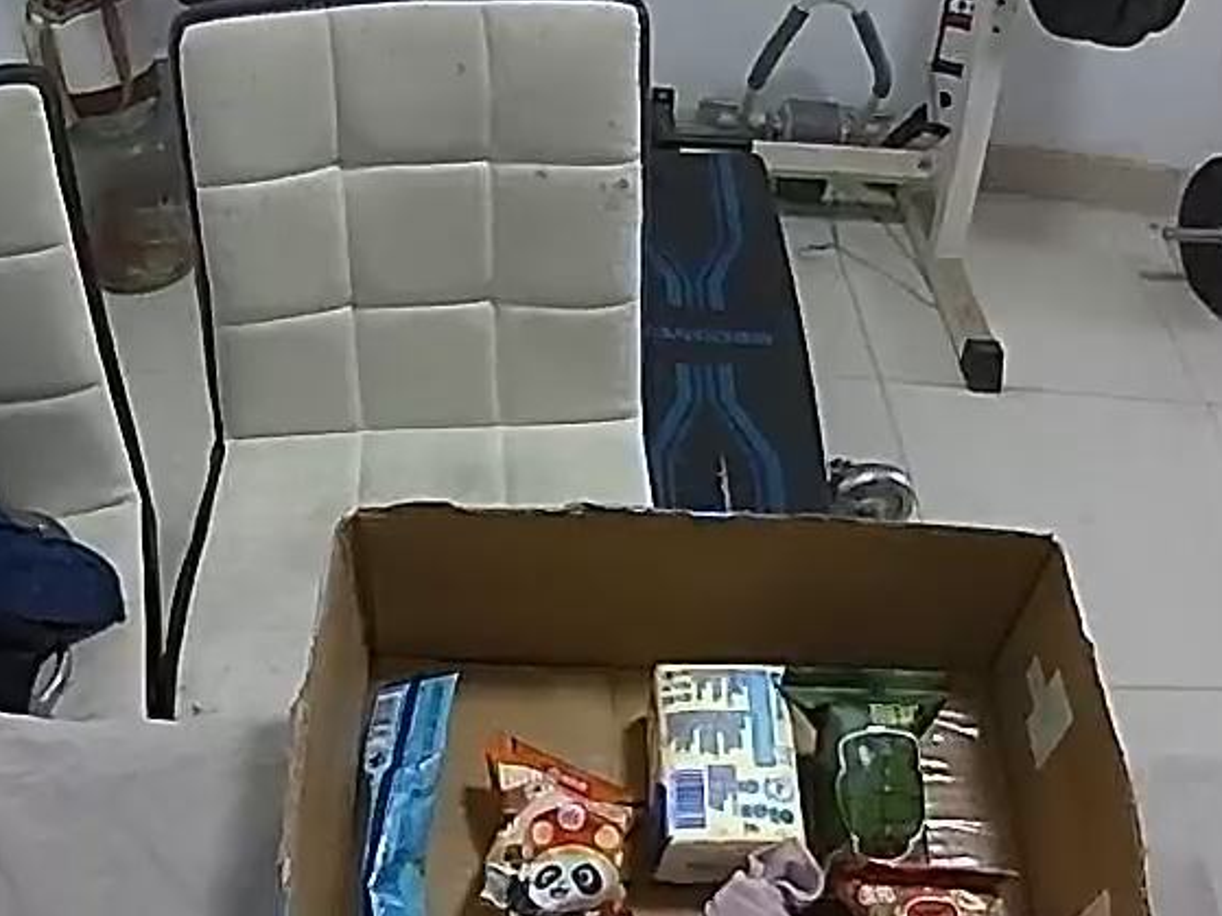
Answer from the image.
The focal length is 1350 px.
Estimate the camera's range to the green packet located at (875, 781). [centimeters] Answer in a sentence.

The camera is 55.9cm from the green packet located at (875, 781).

Find the panda snack bag and give the pixel.

(554, 868)

Check whether the camera can see a blue packet.

yes

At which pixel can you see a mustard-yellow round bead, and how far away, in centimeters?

No mustard-yellow round bead in view, so I can't say.

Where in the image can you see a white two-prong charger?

There isn't a white two-prong charger in this view.

